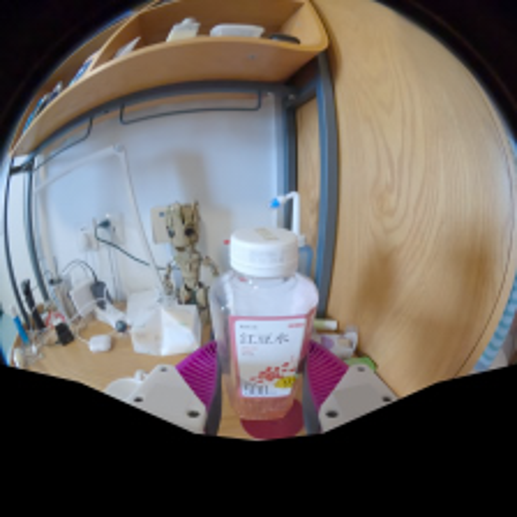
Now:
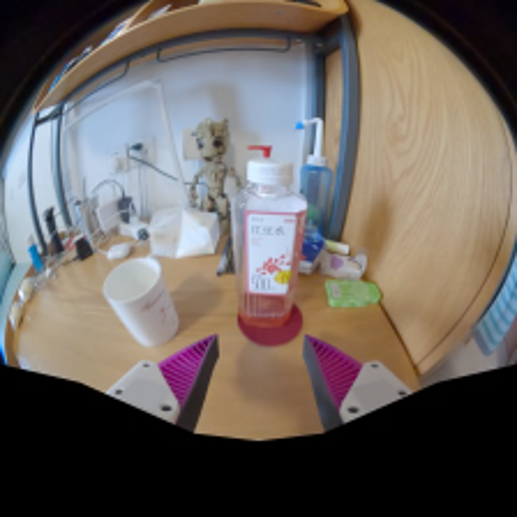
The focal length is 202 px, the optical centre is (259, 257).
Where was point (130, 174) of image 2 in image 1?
[100, 253]
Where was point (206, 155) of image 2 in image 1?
[178, 245]
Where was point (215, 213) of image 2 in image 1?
[194, 305]
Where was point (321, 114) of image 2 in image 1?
[294, 181]
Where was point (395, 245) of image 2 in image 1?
[386, 322]
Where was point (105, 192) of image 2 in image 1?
[77, 273]
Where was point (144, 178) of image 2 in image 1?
[114, 259]
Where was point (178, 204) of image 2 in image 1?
[153, 289]
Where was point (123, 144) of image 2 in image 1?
[90, 219]
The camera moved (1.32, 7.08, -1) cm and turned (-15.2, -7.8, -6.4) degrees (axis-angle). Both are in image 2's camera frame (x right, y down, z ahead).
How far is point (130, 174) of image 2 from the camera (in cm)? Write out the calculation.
In image 1: (100, 253)
Lens distortion: too large to triangulate
Estimated depth ≈ 45.2 cm
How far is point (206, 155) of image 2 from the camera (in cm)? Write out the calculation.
In image 1: (178, 245)
Lens distortion: too large to triangulate
Estimated depth ≈ 33.6 cm
